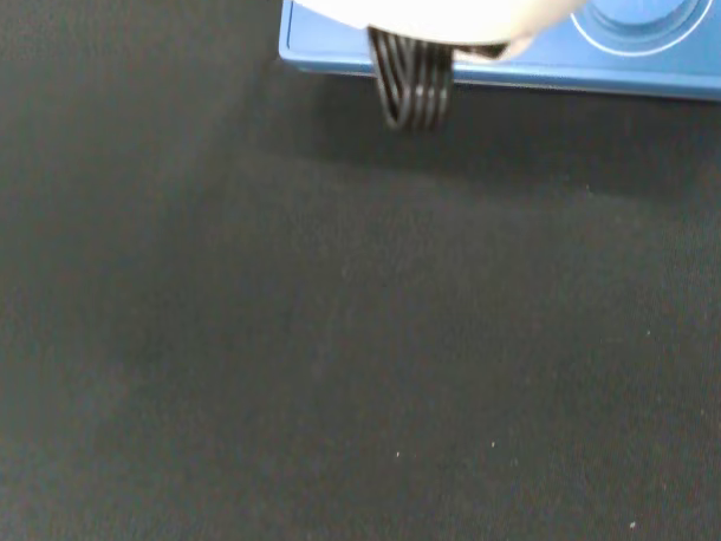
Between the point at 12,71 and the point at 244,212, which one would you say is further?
the point at 12,71

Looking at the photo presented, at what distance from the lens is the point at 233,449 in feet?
0.800

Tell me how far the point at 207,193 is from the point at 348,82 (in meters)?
0.070

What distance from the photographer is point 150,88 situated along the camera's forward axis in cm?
30.9

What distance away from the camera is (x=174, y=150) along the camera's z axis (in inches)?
11.62

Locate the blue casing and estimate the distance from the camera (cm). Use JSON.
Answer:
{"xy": [549, 71], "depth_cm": 22.8}

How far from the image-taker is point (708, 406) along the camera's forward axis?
211 millimetres

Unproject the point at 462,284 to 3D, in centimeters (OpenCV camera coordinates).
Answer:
(3.4, 0.5, 24.3)

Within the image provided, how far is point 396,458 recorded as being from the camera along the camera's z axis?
22.8cm

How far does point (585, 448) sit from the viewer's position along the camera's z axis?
215 millimetres

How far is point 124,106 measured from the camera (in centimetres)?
31.0

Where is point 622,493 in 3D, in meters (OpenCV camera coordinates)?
(0.075, 0.064, 0.208)

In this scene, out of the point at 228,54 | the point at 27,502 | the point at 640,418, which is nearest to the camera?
the point at 640,418

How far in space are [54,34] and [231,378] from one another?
19.3 cm

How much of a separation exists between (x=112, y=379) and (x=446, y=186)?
0.140 metres

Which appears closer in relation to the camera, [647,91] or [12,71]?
[647,91]

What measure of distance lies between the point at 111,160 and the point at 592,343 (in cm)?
20.3

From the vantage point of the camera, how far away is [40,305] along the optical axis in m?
0.285
